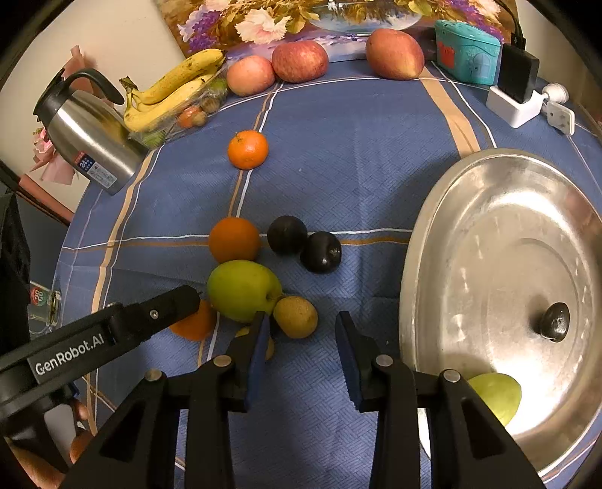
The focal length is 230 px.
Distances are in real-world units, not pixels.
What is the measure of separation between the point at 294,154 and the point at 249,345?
0.554 feet

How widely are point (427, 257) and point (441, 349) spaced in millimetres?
55

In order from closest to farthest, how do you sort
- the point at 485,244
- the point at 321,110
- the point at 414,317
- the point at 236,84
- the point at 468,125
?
the point at 414,317
the point at 485,244
the point at 468,125
the point at 321,110
the point at 236,84

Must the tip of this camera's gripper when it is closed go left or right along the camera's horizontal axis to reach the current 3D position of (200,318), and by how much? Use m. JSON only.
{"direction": "left", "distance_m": 0.067}

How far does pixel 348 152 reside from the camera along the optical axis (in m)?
0.18

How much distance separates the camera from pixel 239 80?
244mm

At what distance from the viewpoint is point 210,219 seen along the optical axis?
197 mm

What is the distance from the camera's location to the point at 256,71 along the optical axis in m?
0.24

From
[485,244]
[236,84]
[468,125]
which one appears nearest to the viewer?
[485,244]

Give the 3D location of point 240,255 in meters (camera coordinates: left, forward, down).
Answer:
(0.039, 0.149, -0.002)

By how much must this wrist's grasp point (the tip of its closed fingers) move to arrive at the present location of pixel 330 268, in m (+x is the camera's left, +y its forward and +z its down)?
(-0.017, 0.006, -0.031)

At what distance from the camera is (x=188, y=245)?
7.65 inches

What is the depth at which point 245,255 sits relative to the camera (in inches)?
5.94

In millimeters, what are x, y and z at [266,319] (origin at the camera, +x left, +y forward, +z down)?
(16, 110, 30)

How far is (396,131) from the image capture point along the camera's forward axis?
170 millimetres

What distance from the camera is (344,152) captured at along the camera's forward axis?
17.7cm

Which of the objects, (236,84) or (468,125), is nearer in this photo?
(468,125)

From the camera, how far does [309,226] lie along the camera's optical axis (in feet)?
0.53

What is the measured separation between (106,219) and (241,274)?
351mm

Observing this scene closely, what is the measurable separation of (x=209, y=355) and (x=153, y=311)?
0.07 metres

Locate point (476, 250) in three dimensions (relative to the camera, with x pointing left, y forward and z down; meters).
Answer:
(-0.117, 0.120, -0.005)

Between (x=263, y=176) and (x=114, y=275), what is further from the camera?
(x=114, y=275)

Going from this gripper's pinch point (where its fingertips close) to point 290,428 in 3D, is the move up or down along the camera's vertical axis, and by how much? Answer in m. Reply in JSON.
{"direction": "down", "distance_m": 0.071}

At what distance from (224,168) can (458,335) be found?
0.812 ft

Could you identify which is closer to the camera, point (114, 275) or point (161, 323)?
point (161, 323)

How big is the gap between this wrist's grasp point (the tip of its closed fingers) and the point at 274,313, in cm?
1.7

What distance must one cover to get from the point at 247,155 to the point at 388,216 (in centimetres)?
13.0
